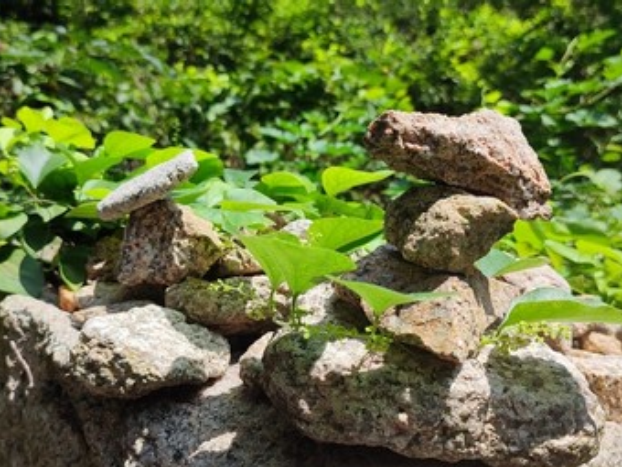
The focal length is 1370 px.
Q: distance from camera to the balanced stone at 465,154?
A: 1.31 m
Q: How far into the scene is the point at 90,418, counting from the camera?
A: 1.44 m
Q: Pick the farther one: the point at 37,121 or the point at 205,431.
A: The point at 37,121
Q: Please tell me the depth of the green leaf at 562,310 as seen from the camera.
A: 1.28 m
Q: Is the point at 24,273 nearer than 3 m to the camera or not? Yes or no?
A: Yes
